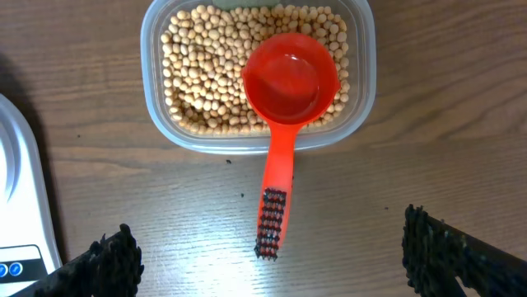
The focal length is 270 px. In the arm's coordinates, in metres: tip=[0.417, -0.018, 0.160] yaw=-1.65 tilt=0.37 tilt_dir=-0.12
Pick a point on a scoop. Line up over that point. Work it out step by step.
Scoop: at (291, 85)
Where the gripper would land: (258, 189)
Gap right in the picture ≈ 0.023 m
Gap up in the picture ≈ 0.074 m
Picture right, in the arm's axes = (cos(yaw), sin(yaw)) = (cos(-1.65), sin(-1.65)) = (-0.079, -0.997)
Picture up, in the arm's axes = (-sin(yaw), cos(yaw)) = (0.997, -0.079)
Move = gap right * picture right + gap up * picture up = 0.023 * (-0.079, -0.997) + 0.074 * (0.997, -0.079) = (0.072, -0.029) m
New position = tip + move = (0.417, -0.018) + (0.072, -0.029) = (0.489, -0.047) m
Length of the move = sqrt(0.072^2 + (-0.029)^2) = 0.078 m
Lined up before the move (within 0.02 m)? 0.078 >= 0.02, so no
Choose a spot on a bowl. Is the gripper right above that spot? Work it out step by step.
Bowl: at (315, 137)
Where the gripper would land: (258, 189)
Gap right in the picture ≈ 0.042 m
Gap up in the picture ≈ 0.037 m
Picture right, in the arm's axes = (cos(yaw), sin(yaw)) = (cos(-1.65), sin(-1.65)) = (-0.079, -0.997)
Picture up, in the arm's axes = (-sin(yaw), cos(yaw)) = (0.997, -0.079)
Move = gap right * picture right + gap up * picture up = 0.042 * (-0.079, -0.997) + 0.037 * (0.997, -0.079) = (0.034, -0.045) m
New position = tip + move = (0.417, -0.018) + (0.034, -0.045) = (0.451, -0.063) m
Length of the move = sqrt(0.034^2 + (-0.045)^2) = 0.056 m
Lined up (within 0.02 m)? 0.056 >= 0.02, so no
